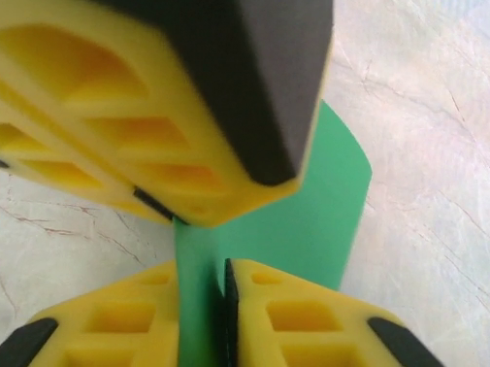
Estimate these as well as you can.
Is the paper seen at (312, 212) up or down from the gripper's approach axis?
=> down
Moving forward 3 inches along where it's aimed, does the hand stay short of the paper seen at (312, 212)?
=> no
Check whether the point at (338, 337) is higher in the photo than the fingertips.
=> no
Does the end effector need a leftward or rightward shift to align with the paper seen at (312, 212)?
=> right
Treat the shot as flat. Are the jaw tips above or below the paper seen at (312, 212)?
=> below
